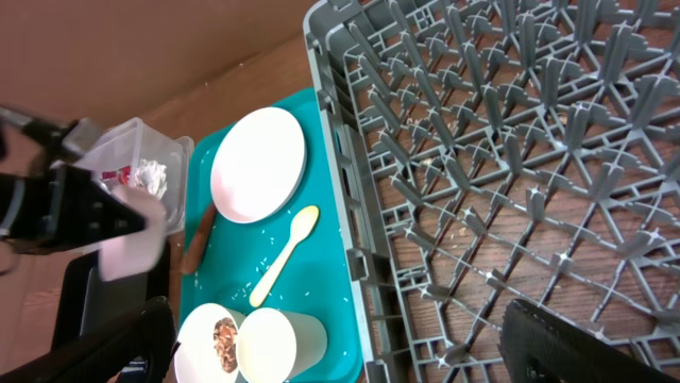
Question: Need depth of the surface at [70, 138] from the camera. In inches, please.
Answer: 13.2

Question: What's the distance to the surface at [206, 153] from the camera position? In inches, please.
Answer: 24.5

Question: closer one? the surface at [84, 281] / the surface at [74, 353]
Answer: surface at [74, 353]

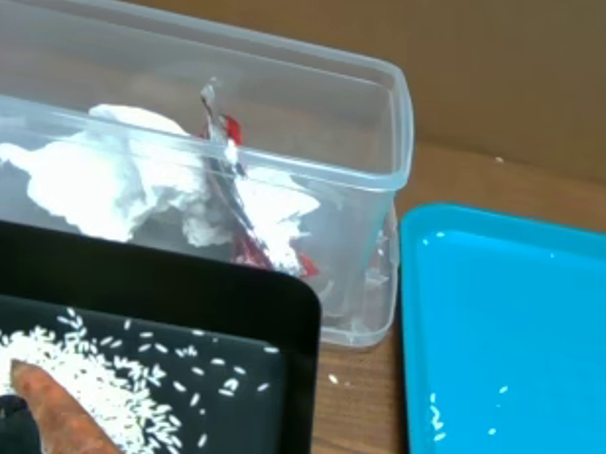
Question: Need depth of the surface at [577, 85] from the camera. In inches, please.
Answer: 22.0

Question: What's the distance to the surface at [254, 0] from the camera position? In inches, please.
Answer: 22.5

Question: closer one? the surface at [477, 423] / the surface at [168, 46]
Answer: surface at [477, 423]

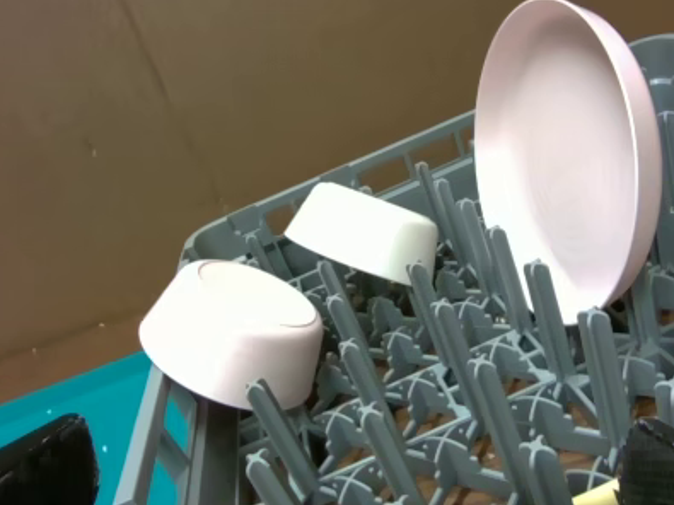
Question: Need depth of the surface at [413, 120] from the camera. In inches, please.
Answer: 22.6

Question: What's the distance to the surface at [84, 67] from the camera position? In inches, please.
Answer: 21.8

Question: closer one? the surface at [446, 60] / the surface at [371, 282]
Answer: surface at [371, 282]

